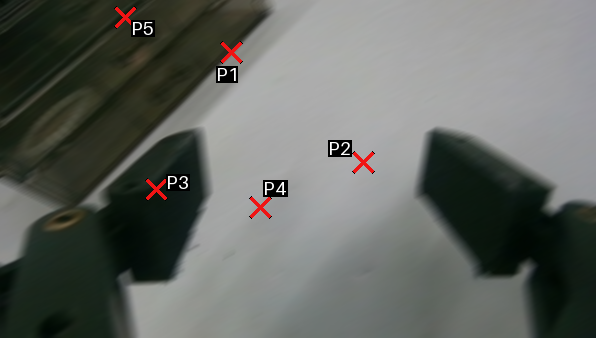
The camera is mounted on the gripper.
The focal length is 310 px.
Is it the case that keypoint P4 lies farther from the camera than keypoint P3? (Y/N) Y
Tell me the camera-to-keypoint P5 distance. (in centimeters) 20.5
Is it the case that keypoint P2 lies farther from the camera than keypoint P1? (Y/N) N
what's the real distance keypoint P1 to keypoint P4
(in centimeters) 17.0
